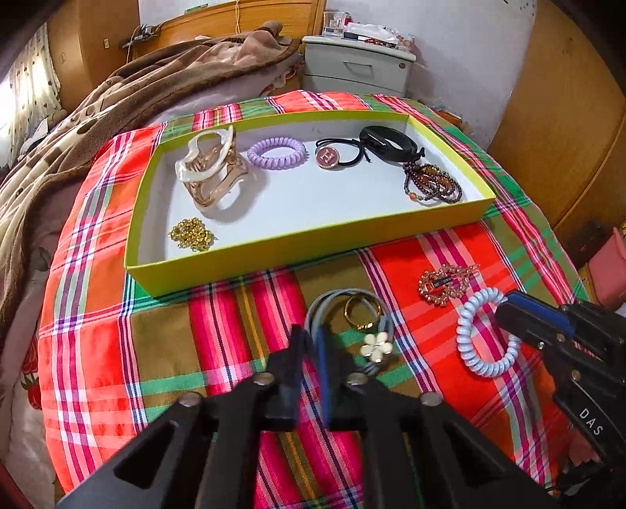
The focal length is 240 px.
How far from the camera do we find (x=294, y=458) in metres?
0.091

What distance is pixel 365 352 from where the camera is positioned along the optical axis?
117 mm

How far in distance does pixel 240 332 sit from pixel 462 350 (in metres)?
0.125

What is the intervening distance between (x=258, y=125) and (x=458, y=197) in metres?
0.202

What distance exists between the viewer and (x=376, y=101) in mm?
310

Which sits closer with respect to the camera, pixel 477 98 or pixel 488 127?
pixel 477 98

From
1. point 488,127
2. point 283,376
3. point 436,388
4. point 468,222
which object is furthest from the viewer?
point 488,127

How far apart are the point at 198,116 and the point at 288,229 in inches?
10.08

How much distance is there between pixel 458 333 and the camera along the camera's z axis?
0.376 ft

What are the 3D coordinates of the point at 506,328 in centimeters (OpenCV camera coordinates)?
(12.2, 3.7, 10.9)

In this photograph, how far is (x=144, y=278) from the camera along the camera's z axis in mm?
112

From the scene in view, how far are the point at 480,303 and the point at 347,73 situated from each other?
896mm

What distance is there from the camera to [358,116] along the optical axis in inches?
8.59

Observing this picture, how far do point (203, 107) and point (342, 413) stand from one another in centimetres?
58.7

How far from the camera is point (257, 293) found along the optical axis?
0.137 m

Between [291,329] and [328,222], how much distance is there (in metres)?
0.082

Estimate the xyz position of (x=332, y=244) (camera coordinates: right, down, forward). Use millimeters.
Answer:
(14, -14, 141)

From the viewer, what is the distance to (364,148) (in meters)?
0.222

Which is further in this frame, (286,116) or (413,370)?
(286,116)

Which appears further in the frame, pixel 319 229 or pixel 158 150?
pixel 158 150

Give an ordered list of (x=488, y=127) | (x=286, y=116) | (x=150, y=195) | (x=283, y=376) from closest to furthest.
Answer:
1. (x=283, y=376)
2. (x=150, y=195)
3. (x=286, y=116)
4. (x=488, y=127)

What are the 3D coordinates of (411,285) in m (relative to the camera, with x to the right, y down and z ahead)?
(0.065, 0.010, 0.145)

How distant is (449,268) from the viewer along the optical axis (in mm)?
152
